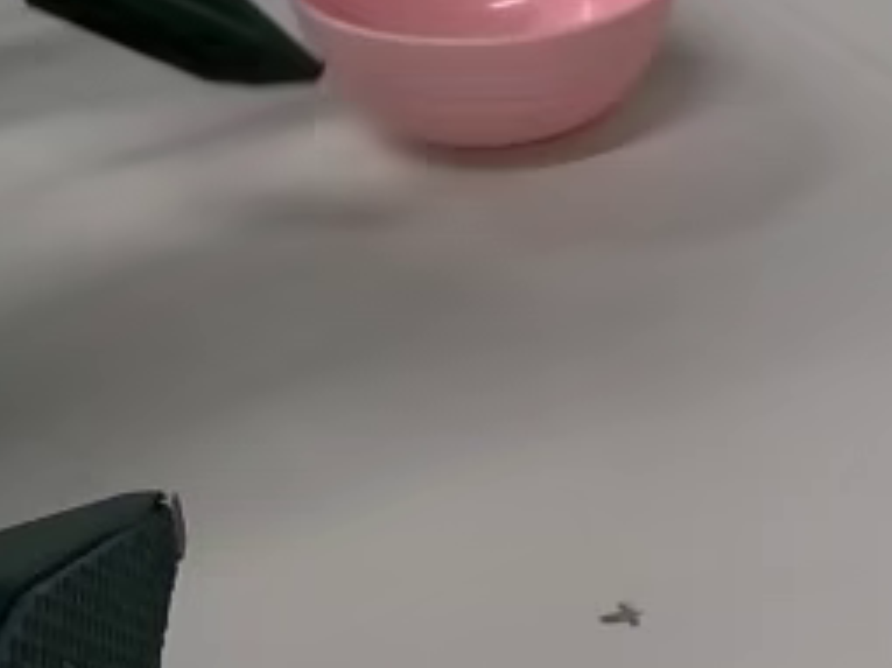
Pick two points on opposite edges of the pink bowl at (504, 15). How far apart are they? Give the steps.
True span ≈ 11.1 cm
Endpoints: (299, 15), (666, 15)
Span in the image = 666 - 299 = 367 px
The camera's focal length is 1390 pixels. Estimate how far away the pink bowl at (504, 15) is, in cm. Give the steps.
Distance from the camera = focal length · true span / span in the image = 1390 · 11.1 / 367 = 42.0 cm
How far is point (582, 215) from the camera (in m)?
0.412
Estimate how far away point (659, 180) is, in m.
0.427
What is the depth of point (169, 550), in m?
0.101
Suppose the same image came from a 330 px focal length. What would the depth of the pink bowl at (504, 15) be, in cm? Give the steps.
Distance from the camera = focal length · true span / span in the image = 330 · 11.1 / 367 = 10.0 cm
